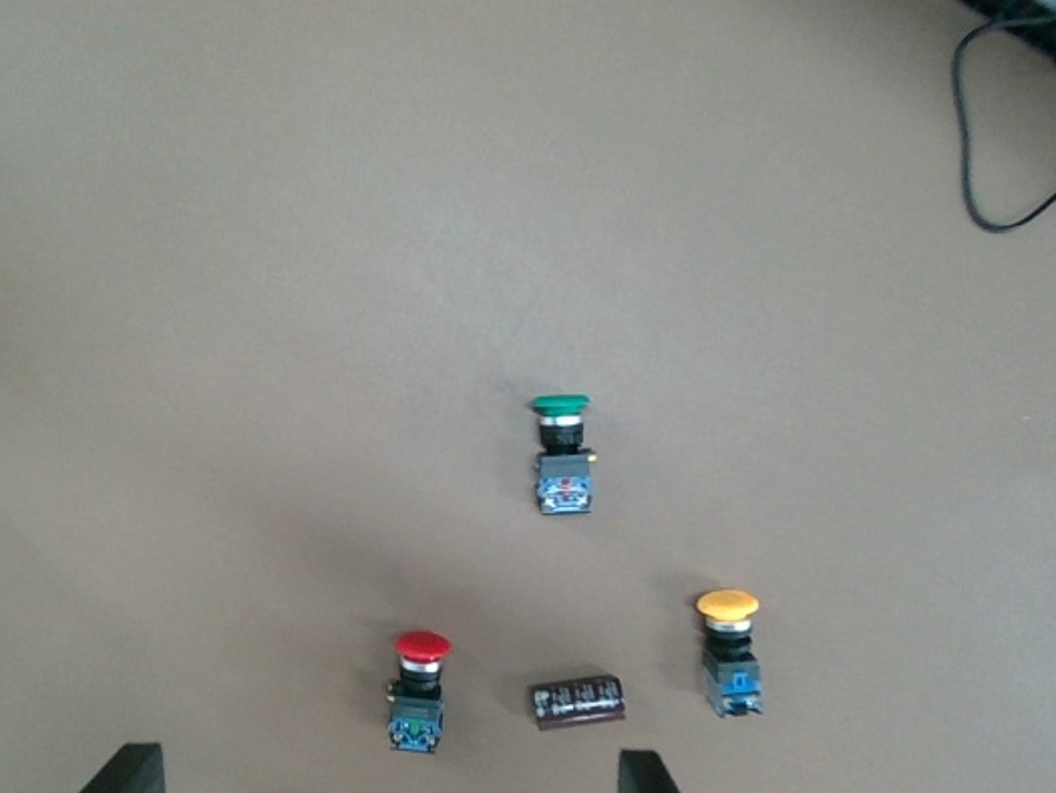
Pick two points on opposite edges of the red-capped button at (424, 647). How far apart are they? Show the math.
Real span: about 3.6 cm
Edges: (397, 647), (449, 647)
Span in the image = 449 - 397 = 52 px
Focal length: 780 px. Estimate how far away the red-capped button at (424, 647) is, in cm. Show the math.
Distance from the camera = focal length * real span / span in the image = 780 * 3.6 / 52 = 54.0 cm
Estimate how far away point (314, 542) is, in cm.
55.1
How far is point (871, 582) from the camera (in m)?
0.541
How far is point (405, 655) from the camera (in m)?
0.525
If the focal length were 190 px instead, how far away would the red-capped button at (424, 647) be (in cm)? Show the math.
Distance from the camera = focal length * real span / span in the image = 190 * 3.6 / 52 = 13.2 cm
